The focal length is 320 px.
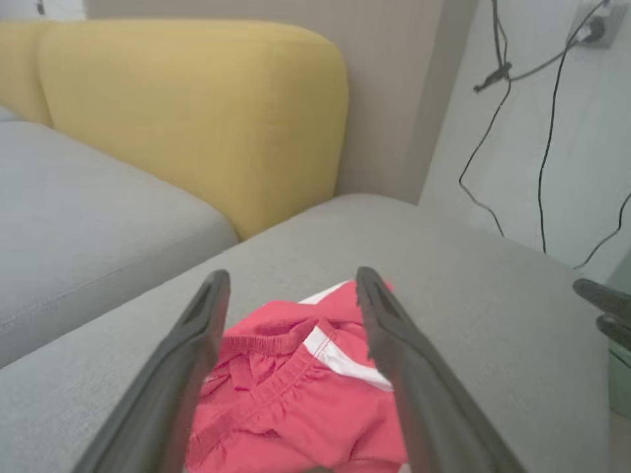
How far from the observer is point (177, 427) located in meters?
0.061

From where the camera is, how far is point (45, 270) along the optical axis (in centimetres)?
42.9

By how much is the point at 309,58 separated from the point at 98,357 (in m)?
0.611

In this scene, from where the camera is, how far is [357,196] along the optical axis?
2.518 ft

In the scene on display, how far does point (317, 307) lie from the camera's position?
0.335 meters

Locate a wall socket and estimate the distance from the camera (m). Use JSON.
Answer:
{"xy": [599, 23], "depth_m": 0.745}

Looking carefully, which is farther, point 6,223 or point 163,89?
point 163,89

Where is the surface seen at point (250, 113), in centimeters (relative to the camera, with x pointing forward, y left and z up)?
(60.4, 12.2, 23.0)

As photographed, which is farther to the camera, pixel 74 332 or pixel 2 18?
pixel 2 18

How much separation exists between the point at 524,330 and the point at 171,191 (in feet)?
2.302

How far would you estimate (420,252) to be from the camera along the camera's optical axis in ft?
1.760

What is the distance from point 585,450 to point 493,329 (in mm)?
142

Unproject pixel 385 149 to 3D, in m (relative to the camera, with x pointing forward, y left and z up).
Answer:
(0.809, -0.170, 0.212)

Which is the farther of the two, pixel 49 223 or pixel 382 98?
pixel 382 98

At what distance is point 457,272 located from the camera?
1.639 ft

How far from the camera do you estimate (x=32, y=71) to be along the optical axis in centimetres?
111.0

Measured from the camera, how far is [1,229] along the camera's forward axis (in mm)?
475

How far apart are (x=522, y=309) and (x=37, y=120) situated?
1.705 meters
